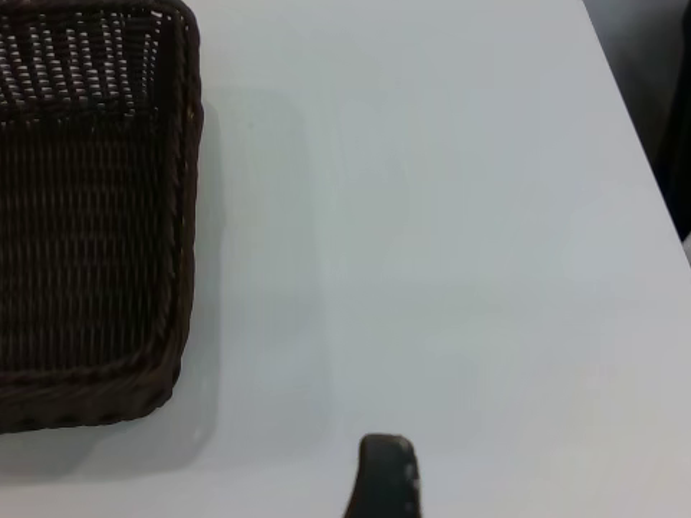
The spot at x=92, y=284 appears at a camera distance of 54 cm.
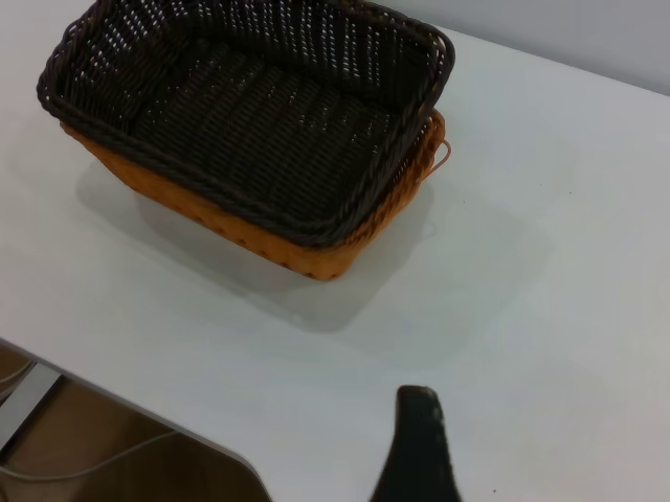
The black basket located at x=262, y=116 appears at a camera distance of 59 cm.
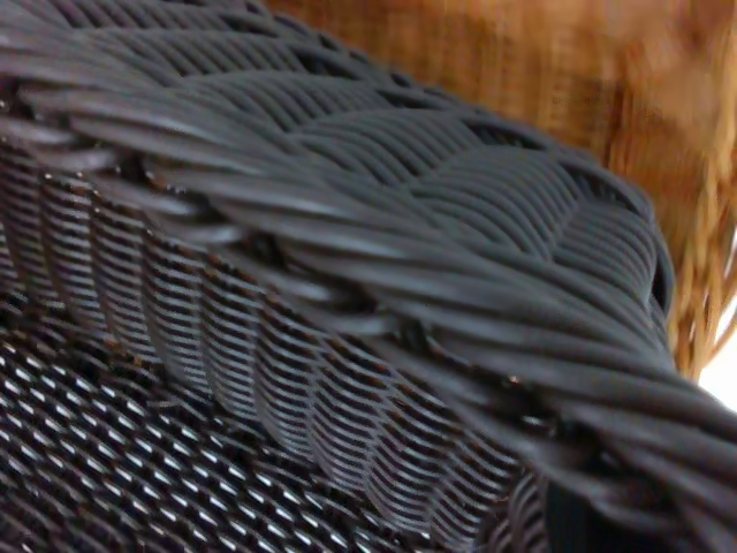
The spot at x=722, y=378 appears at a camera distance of 30 cm.
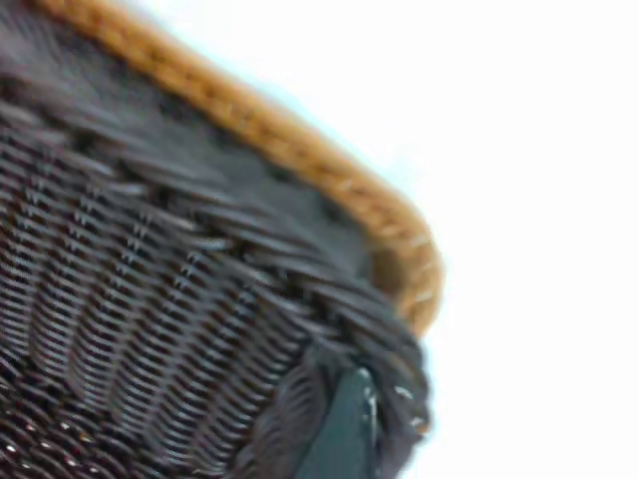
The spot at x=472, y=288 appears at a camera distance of 32 cm.
